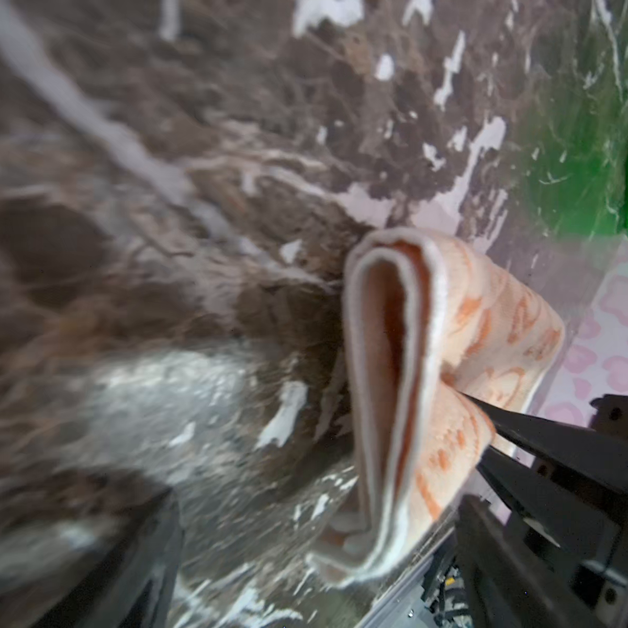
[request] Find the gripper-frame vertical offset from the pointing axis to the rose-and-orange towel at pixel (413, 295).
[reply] up: 5.0 centimetres
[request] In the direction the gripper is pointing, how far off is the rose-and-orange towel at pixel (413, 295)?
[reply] 2.3 centimetres
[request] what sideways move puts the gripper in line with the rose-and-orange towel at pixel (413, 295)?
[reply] right: 2.7 centimetres
